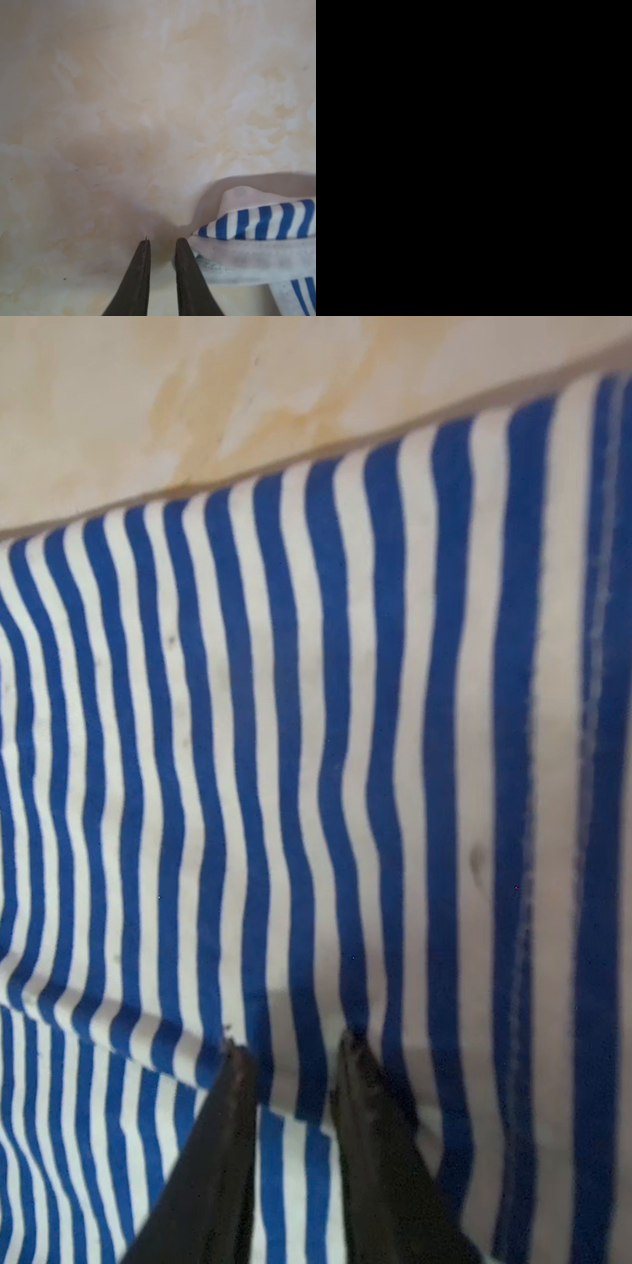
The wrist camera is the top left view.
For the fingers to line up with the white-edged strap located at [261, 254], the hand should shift 5.1 centimetres to the right.
